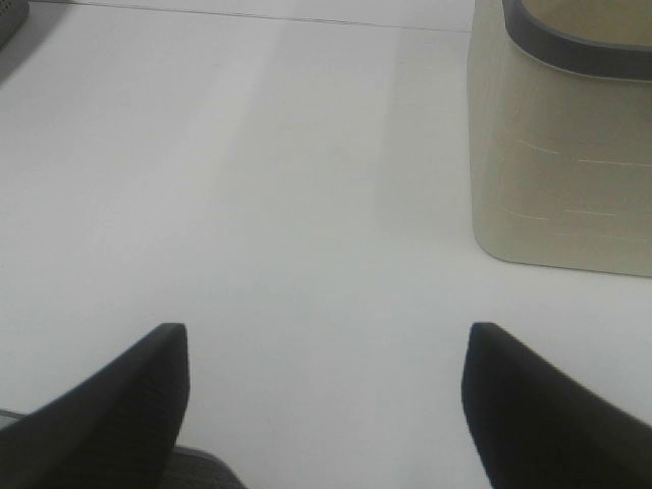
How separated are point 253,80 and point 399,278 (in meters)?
0.326

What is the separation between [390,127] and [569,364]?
0.296 m

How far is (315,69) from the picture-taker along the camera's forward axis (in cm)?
62.9

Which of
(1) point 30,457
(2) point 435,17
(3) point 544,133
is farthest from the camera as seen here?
(2) point 435,17

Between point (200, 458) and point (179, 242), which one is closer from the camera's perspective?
point (200, 458)

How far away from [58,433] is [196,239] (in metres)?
0.384

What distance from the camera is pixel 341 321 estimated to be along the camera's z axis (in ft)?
1.287

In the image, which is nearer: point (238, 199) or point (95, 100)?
point (238, 199)

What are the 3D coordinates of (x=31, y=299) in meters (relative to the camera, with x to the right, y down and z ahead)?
(-0.235, 0.057, 0.411)

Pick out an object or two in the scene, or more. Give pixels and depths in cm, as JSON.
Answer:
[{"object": "beige bin", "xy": [561, 173], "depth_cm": 34.0}]

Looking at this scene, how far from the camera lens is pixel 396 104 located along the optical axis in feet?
1.900

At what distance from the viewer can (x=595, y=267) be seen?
1.362ft

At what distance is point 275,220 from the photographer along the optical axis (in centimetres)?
46.3

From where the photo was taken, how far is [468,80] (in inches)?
22.96

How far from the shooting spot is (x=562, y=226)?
382 millimetres

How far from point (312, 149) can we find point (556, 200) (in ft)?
0.824

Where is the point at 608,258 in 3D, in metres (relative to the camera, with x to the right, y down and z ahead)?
(0.221, 0.025, 0.403)

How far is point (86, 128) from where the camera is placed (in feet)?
1.810
